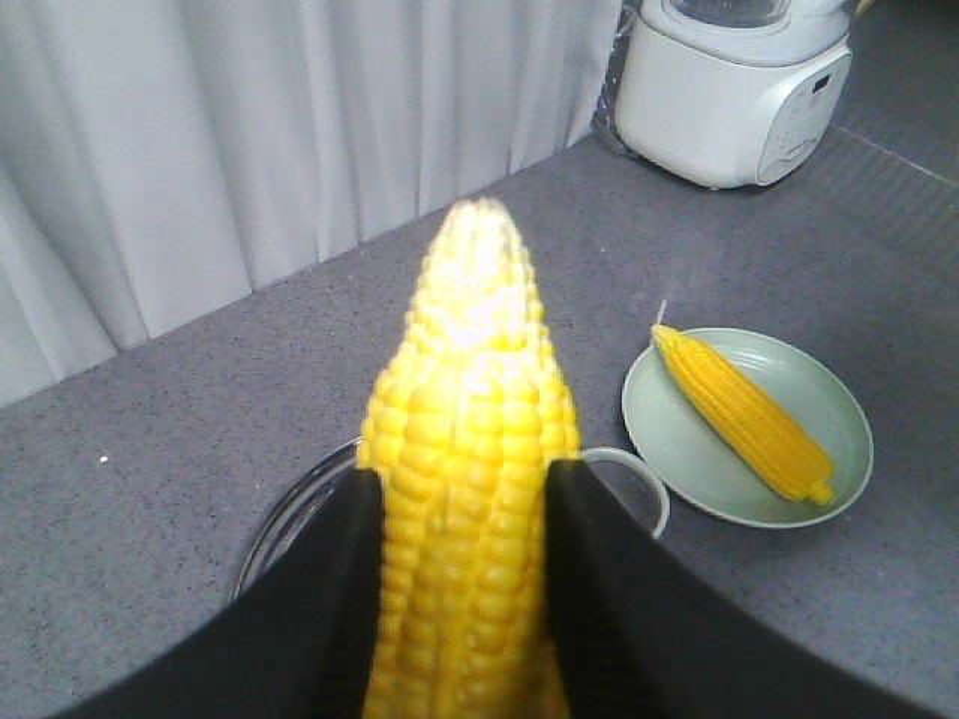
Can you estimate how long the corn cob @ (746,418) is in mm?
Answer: 192 mm
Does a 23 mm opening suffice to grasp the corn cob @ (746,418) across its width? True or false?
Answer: false
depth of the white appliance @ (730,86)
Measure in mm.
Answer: 741 mm
